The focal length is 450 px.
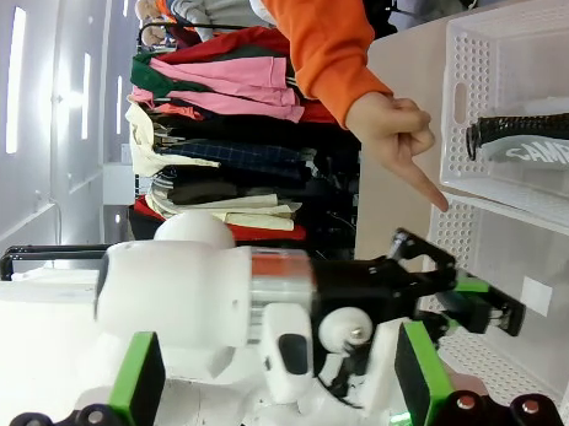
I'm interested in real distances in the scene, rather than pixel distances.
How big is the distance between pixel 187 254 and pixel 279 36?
5.491ft

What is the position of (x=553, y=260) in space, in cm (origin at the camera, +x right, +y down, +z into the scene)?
(30.0, 5.4, 43.3)

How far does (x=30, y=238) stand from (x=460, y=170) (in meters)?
3.483

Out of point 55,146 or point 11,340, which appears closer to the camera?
point 11,340

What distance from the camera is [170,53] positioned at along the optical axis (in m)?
1.783

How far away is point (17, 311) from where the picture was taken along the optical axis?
167.4 cm

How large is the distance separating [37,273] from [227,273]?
7.451 feet

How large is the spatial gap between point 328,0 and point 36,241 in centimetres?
359.5

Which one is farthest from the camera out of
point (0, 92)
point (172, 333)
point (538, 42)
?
point (0, 92)

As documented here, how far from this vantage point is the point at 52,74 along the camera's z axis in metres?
3.640

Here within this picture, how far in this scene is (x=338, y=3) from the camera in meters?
0.457

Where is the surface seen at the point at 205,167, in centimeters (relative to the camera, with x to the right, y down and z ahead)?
(-35.0, -20.3, 195.9)

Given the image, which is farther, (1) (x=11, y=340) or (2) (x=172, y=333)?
(1) (x=11, y=340)

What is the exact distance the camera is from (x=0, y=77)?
255.3cm

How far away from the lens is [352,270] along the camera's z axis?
36.8cm

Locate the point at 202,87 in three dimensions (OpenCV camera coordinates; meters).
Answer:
(-0.341, -0.521, 1.782)

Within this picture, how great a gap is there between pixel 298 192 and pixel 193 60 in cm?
79.2

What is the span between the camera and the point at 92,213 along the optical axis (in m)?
5.038

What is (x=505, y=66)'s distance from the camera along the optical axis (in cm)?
50.7

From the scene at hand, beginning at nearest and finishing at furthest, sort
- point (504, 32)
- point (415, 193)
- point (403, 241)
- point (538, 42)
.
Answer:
point (403, 241), point (538, 42), point (504, 32), point (415, 193)

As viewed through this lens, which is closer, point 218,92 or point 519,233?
point 519,233

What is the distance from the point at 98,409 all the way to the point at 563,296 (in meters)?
0.479

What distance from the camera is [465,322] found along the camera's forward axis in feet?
1.224
